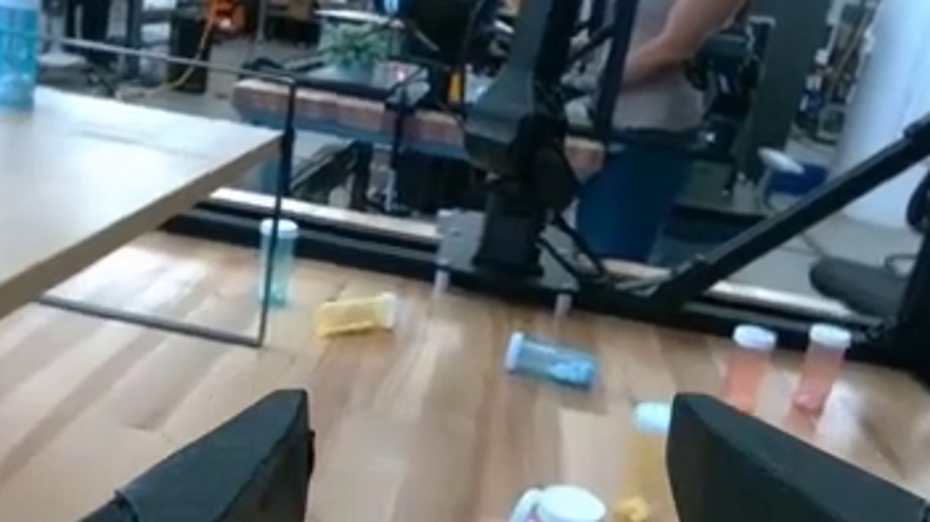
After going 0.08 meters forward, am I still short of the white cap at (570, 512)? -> Yep.
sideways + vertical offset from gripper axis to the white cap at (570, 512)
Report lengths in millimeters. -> Right 46 millimeters / down 147 millimeters.
